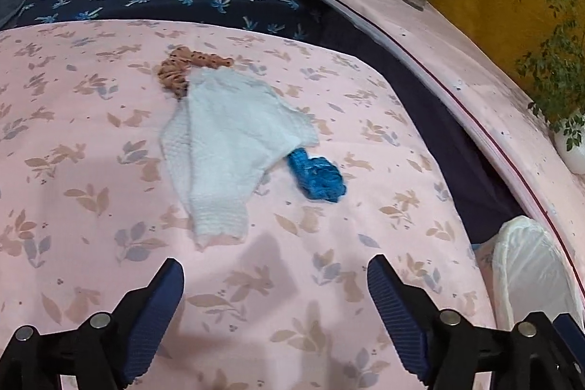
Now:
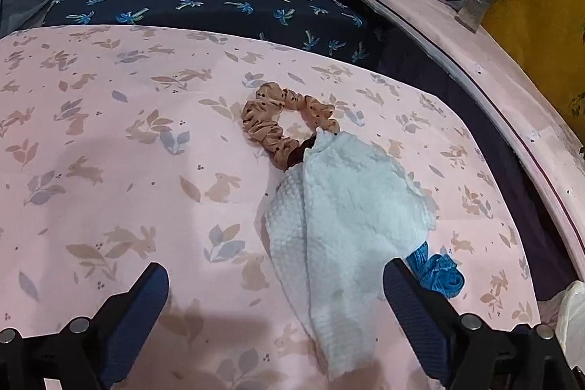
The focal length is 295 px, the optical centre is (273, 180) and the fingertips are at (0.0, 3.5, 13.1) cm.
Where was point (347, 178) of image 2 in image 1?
[223, 97]
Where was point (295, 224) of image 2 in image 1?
[182, 132]
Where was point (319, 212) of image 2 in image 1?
[197, 120]
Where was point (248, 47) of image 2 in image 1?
[175, 27]
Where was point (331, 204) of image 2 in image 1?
[208, 115]
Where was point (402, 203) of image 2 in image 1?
[272, 114]
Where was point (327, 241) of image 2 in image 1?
[204, 141]
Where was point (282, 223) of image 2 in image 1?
[171, 132]
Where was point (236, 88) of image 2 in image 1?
[158, 55]
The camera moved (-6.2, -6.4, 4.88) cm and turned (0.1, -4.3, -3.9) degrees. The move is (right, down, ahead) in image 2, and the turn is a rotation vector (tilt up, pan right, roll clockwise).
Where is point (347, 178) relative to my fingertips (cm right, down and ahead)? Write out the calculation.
Match in image 1: (223, 97)
Lens distortion: small
Without the rotation = (223, 97) rotated by (-0.1, 4.3, 3.9) degrees = (251, 96)
Disparity in x = 251 − 347 = -96 px
Pixels from centre = 251 − 273 = -22 px
Depth = (focal length × move right − pixels from centre × move ahead) / disparity = (295 × (-6.2) − (-22) × 4.88) / (-96) = (-1829 − (-107.36)) / (-96) = -1721.64 / (-96) = 17.9 cm
Right of the camera = (x − centre x) × depth / focal length = (347 − 273) × 17.9 / 295 = 4.5 cm
Down from the camera = (y − centre y) × depth / focal length = (178 − 180) × 17.9 / 295 = -0.1 cm
From the fingertips = (right, down, depth) − fingertips = (4.5, -0.1, 17.9) − (0.0, 3.5, 13.1) = (4.5, -3.6, 4.8) cm
If I closed now, would that point be between the fingertips? no
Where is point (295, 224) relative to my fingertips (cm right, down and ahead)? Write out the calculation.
Match in image 1: (182, 132)
Lens distortion: small
Without the rotation = (182, 132) rotated by (-0.1, 4.3, 3.9) degrees = (209, 128)
Disparity in y = 128 − 224 = -96 px
Pixels from centre = 128 − 180 = -52 px
Depth = (focal length × move down − pixels from centre × move ahead) / disparity = (295 × (-6.4) − (-52) × 4.88) / (-96) = (-1888 − (-253.76)) / (-96) = -1634.24 / (-96) = 17.0 cm
Right of the camera = (x − centre x) × depth / focal length = (295 − 273) × 17.0 / 295 = 1.3 cm
Down from the camera = (y − centre y) × depth / focal length = (224 − 180) × 17.0 / 295 = 2.5 cm
From the fingertips = (right, down, depth) − fingertips = (1.3, 2.5, 17.0) − (0.0, 3.5, 13.1) = (1.3, -1.0, 3.9) cm
If I closed now, would that point be between the fingertips? no
